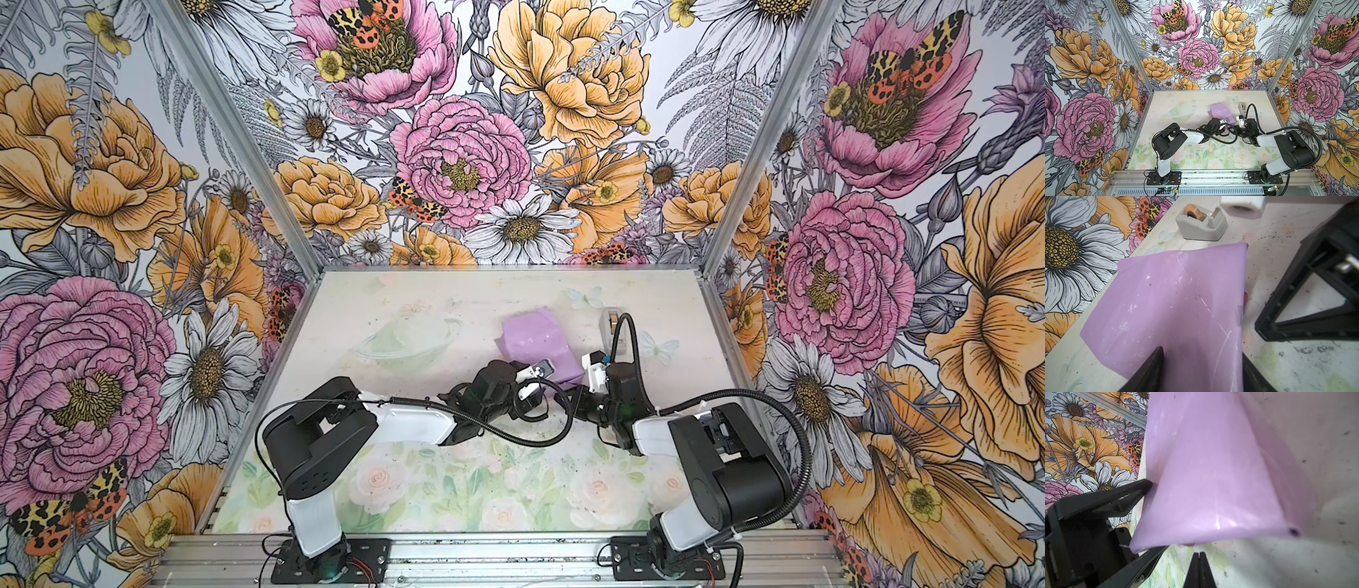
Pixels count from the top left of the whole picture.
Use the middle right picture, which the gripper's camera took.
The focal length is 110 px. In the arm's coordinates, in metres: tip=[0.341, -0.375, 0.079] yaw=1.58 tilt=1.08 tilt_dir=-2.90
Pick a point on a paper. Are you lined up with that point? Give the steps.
Paper: pixel (1174, 301)
Where the gripper would land if lowered straight down: (1197, 354)
Offset right in the image ~ -0.022 m
Offset up in the image ~ 0.047 m
Image right, in the arm's axes = (cos(yaw), sin(yaw)) = (cos(1.58), sin(1.58)) = (-0.009, 1.000)
Image up, in the arm's axes = (-sin(yaw), cos(yaw)) = (-1.000, -0.009)
Move = offset right * image right + offset up * image up = -0.022 * (-0.009, 1.000) + 0.047 * (-1.000, -0.009) = (-0.047, -0.022) m
Target = tip + move = (0.341, -0.375) + (-0.047, -0.022) = (0.294, -0.397) m
Length of the move = sqrt((-0.047)**2 + (-0.022)**2) = 0.052 m
Lined up (within 0.02 m)? 0.052 >= 0.02, so no
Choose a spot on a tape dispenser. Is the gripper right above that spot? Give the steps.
Tape dispenser: pixel (1201, 228)
Where the gripper would land if lowered straight down: (1197, 354)
Offset right in the image ~ -0.002 m
Offset up in the image ~ 0.229 m
Image right, in the arm's axes = (cos(yaw), sin(yaw)) = (cos(1.58), sin(1.58)) = (-0.009, 1.000)
Image up, in the arm's axes = (-sin(yaw), cos(yaw)) = (-1.000, -0.009)
Move = offset right * image right + offset up * image up = -0.002 * (-0.009, 1.000) + 0.229 * (-1.000, -0.009) = (-0.229, -0.004) m
Target = tip + move = (0.341, -0.375) + (-0.229, -0.004) = (0.112, -0.379) m
Length of the move = sqrt((-0.229)**2 + (-0.004)**2) = 0.229 m
Lined up (within 0.02 m)? 0.229 >= 0.02, so no
